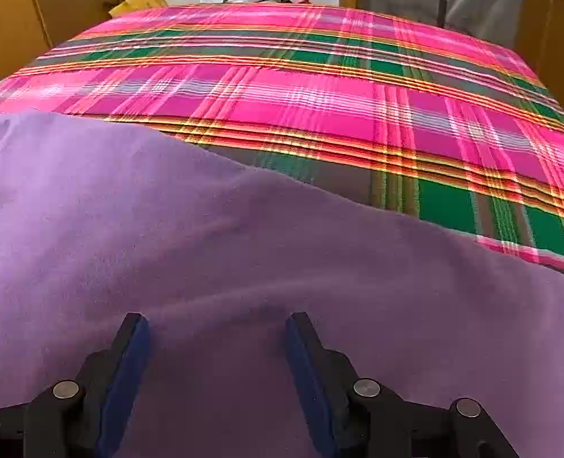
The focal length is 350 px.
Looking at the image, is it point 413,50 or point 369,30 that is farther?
point 369,30

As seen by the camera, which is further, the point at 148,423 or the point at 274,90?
the point at 274,90

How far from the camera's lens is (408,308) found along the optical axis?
0.129m

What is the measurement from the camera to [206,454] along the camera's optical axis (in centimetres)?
9.6

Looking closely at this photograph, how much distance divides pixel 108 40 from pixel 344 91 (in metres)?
0.390

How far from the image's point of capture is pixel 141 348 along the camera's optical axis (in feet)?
0.334

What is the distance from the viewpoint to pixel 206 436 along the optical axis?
0.100 m

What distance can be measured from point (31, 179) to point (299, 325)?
0.639 ft

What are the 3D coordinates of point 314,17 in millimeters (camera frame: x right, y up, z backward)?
(61, 311, -454)

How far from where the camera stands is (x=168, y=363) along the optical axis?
117 mm

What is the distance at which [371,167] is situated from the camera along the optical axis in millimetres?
211

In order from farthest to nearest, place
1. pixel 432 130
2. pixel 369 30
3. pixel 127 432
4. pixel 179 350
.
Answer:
pixel 369 30 → pixel 432 130 → pixel 179 350 → pixel 127 432

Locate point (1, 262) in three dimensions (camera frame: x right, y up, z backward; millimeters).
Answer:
(-151, -19, -146)

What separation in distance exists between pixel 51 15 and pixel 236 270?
1.338m

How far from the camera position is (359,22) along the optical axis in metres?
0.450

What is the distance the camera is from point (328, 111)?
0.850 feet

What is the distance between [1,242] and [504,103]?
43.9 centimetres

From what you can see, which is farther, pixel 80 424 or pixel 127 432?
pixel 127 432

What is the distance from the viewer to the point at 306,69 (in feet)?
1.022

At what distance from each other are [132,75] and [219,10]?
11.34 inches

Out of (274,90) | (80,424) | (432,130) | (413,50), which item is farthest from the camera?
(413,50)

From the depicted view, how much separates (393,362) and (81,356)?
0.121 m

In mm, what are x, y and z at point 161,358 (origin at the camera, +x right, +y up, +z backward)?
(-43, -48, -118)
